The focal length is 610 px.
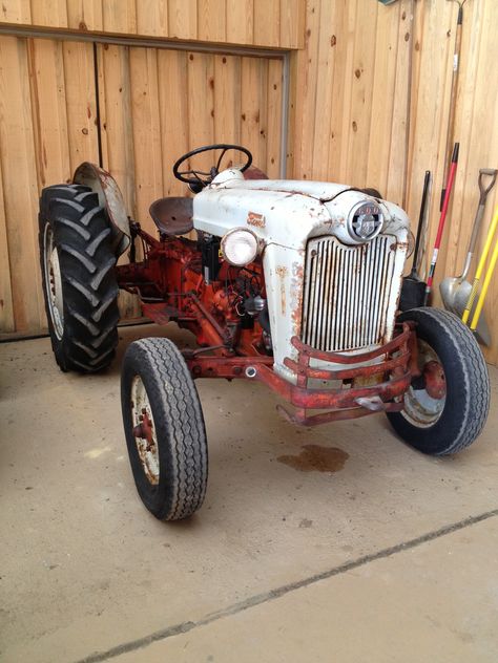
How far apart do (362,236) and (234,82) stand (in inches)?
122

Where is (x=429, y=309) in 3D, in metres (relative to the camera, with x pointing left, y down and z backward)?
(-0.77, -0.09, -2.62)

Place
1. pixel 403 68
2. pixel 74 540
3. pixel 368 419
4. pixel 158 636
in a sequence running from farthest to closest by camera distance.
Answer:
pixel 403 68, pixel 368 419, pixel 74 540, pixel 158 636

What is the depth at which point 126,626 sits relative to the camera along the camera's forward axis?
67.8 inches

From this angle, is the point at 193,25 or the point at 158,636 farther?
the point at 193,25

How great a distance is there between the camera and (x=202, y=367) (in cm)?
241

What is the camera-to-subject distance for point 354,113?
446 centimetres

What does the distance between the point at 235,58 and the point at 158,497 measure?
12.1 ft

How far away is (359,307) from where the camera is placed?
7.41 ft

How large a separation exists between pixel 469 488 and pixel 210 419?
49.4 inches

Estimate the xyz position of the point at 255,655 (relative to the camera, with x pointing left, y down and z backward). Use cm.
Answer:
(-2, 86, -163)

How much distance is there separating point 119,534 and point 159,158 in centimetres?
316

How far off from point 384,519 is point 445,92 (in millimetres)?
2819

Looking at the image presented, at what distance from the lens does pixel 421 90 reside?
400 cm

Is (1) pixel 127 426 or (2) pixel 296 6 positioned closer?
(1) pixel 127 426

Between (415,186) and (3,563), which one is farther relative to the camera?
(415,186)

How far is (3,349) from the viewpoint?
162 inches

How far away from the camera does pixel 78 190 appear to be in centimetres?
336

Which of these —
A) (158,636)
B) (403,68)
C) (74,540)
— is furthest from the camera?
(403,68)

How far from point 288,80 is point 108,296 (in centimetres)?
274

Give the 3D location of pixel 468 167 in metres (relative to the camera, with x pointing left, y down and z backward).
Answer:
(-1.35, -1.01, -3.77)

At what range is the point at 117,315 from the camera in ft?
10.7

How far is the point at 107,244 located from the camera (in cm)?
319
